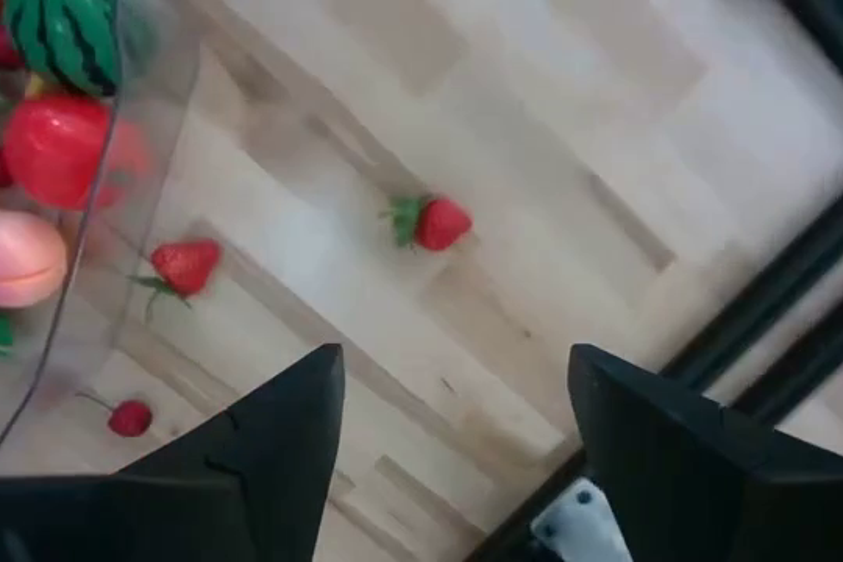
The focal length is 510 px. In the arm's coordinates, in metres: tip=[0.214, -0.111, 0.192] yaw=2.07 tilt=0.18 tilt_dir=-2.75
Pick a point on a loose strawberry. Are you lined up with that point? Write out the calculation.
Loose strawberry: at (436, 222)
Going straight down, the gripper lands at: (435, 254)
Offset right in the picture ≈ 0.001 m
Offset up in the picture ≈ 0.018 m
Picture right, in the arm's axes = (cos(yaw), sin(yaw)) = (cos(2.07), sin(2.07)) = (-0.479, 0.878)
Picture up, in the arm's axes = (-sin(yaw), cos(yaw)) = (-0.878, -0.479)
Move = offset right × picture right + offset up × picture up = 0.001 × (-0.479, 0.878) + 0.018 × (-0.878, -0.479) = (-0.016, -0.008) m
Goal = tip + move = (0.214, -0.111) + (-0.016, -0.008) = (0.198, -0.119) m
Distance to move = √((-0.016)² + (-0.008)²) = 0.018 m
Lined up (within 0.02 m)? 0.018 < 0.02, so yes
